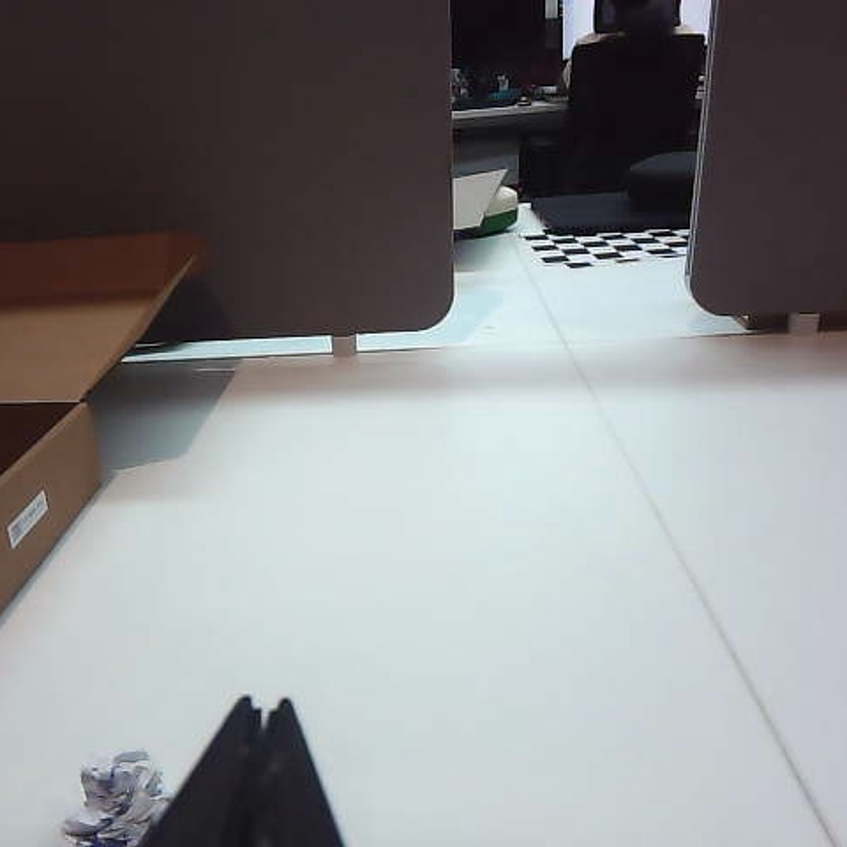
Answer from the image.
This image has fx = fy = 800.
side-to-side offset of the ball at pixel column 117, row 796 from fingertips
left: 7.6 cm
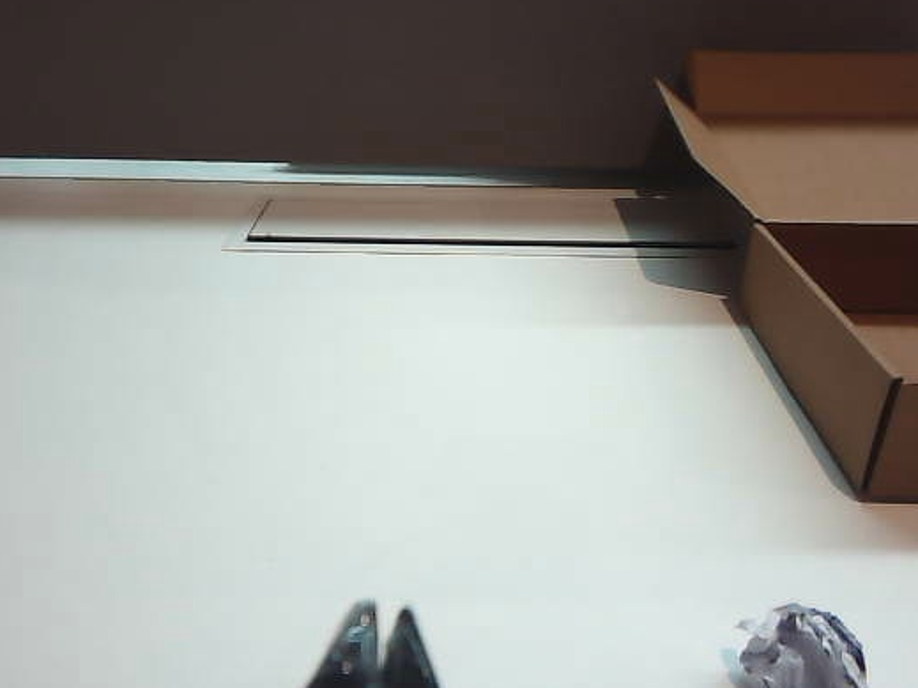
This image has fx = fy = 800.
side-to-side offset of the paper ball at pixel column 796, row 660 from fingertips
right: 11.6 cm
